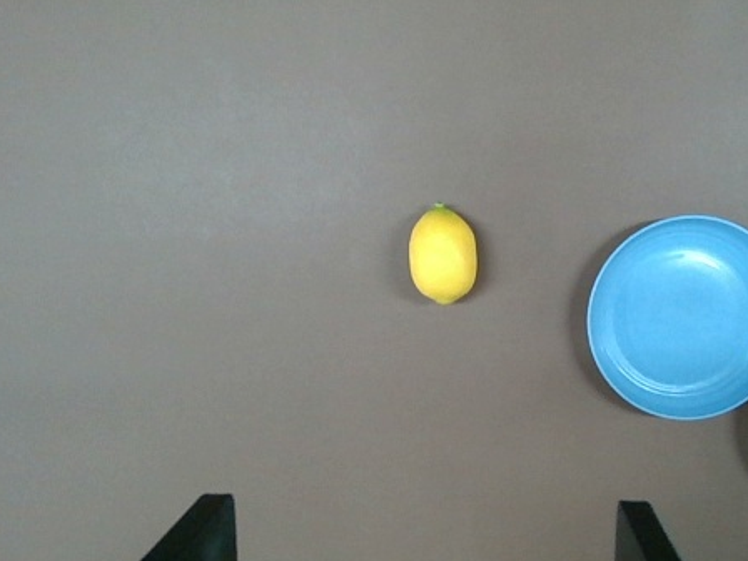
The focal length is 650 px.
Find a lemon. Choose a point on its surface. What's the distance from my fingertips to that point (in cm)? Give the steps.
Where the fingertips would meet: pixel (427, 532), depth ≈ 16.4 cm
Lemon: pixel (441, 237), depth ≈ 57.9 cm
Forward = object depth − fingertip depth = 57.9 − 16.4 = 41.5 cm
Right of the fingertips ≈ -1.3 cm
Down from the fingertips ≈ -10.7 cm
Straight-line distance = √(forward² + right² + down²) = √(41.5² + (-1.3)² + (-10.7)²) = 42.9 cm
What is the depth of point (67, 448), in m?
0.66
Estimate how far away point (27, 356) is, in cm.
65.2
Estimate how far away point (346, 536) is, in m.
0.67
